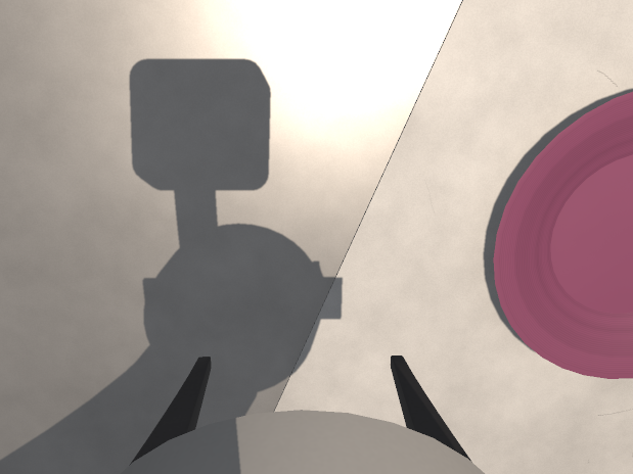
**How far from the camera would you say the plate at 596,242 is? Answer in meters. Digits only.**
0.323

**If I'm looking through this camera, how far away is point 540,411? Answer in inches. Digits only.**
14.5

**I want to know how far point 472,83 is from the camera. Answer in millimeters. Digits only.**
294

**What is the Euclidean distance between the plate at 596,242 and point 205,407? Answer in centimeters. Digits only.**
27.3

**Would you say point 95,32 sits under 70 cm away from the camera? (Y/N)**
Y

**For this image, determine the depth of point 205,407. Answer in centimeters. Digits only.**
36.4

